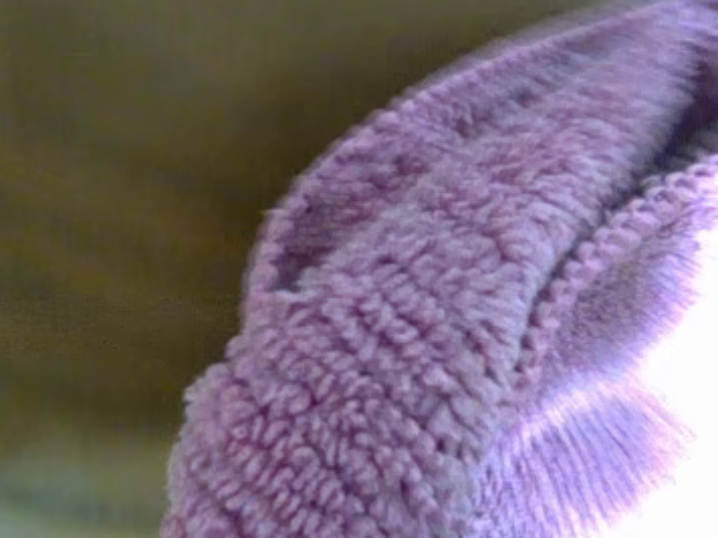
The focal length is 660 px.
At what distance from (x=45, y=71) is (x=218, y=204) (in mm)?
28

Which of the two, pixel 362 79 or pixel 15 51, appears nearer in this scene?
pixel 15 51

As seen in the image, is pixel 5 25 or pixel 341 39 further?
pixel 341 39

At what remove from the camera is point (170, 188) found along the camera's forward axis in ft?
0.30

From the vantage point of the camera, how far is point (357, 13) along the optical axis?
0.10 m

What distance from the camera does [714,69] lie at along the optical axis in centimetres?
10.6

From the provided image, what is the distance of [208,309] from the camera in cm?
10.0

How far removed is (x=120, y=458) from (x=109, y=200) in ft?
0.13

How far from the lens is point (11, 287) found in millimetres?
84

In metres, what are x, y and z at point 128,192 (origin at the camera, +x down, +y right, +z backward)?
(-0.010, -0.031, -0.089)

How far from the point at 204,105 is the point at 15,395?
1.87 inches

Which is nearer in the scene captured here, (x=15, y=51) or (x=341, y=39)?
(x=15, y=51)

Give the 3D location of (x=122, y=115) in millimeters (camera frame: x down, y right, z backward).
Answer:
(-20, -31, -86)

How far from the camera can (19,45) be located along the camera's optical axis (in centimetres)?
7.7

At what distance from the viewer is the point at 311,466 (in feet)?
0.21

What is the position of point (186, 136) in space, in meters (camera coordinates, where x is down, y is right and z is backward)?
(-0.018, -0.024, -0.091)

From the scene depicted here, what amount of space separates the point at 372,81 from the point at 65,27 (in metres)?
0.04

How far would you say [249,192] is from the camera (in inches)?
3.85

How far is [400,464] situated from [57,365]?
5.3 cm

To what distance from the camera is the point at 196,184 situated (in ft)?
0.31

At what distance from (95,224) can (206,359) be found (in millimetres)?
27
